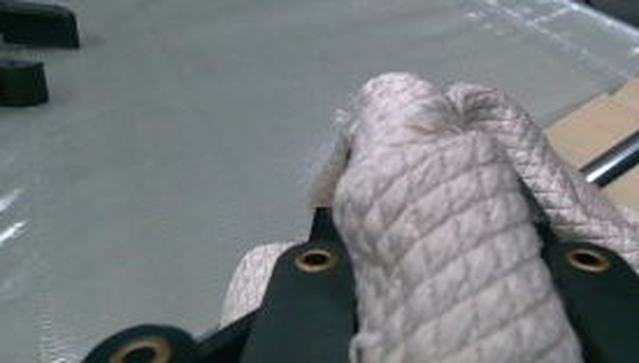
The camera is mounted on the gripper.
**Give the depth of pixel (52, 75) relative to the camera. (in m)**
approximately 0.289 m

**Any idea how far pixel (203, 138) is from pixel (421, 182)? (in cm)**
approximately 20.9 cm

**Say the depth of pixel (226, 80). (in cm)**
approximately 29.8 cm

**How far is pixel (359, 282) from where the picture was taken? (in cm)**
approximately 7.5 cm

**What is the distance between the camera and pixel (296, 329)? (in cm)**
approximately 6.6 cm

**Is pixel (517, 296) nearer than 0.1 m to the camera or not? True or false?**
true

